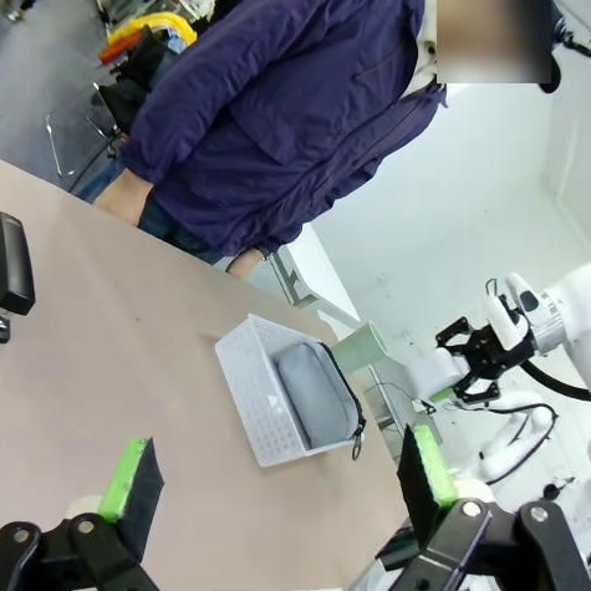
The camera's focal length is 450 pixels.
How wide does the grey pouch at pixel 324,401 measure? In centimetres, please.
approx. 9.9 centimetres
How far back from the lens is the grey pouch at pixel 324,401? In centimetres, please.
approx. 76.0 centimetres
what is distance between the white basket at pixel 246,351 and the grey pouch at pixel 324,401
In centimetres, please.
approx. 20.7 centimetres
